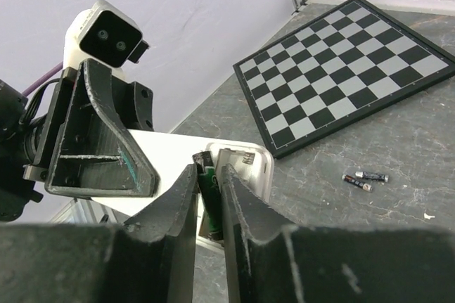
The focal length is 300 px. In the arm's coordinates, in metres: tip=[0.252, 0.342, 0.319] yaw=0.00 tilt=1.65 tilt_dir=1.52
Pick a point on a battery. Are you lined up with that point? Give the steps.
Battery: pixel (347, 178)
Spot straight below the gripper: (209, 169)
Gap right in the image ~ 0.063 m
Gap up in the image ~ 0.168 m (measured in the arm's xy plane; from this camera angle, the point appears below the landing spot)
Image right, in the arm's axes = (cos(yaw), sin(yaw)) = (cos(0.00), sin(0.00)) = (1.000, 0.000)
Image up, in the arm's axes = (-sin(yaw), cos(yaw)) = (0.000, 1.000)
Move = gap right * image right + gap up * image up = 0.063 * (1.000, 0.000) + 0.168 * (0.000, 1.000) = (0.063, 0.168) m
New position = tip + move = (0.252, 0.342) + (0.063, 0.168) = (0.315, 0.510) m
Distance to move = sqrt(0.063**2 + 0.168**2) = 0.179 m
Lined up (within 0.02 m)? 0.179 >= 0.02, so no
